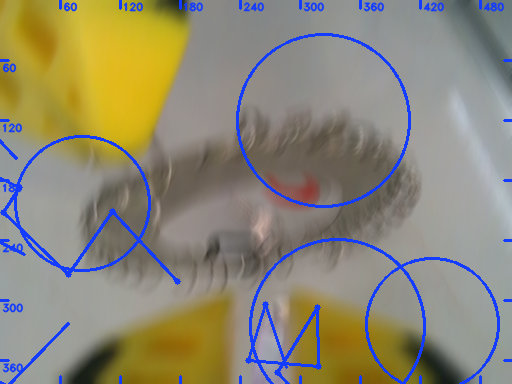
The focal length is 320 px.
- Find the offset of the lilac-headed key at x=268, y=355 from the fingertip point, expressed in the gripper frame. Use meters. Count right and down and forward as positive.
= [+0.006, +0.119, +0.073]
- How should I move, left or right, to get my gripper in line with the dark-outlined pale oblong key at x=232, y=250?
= left
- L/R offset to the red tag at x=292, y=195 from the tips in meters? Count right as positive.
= +0.024
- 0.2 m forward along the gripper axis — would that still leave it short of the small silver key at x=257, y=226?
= no
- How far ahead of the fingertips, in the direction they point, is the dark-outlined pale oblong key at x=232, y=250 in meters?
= 0.128
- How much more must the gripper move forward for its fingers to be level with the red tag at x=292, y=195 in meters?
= 0.142
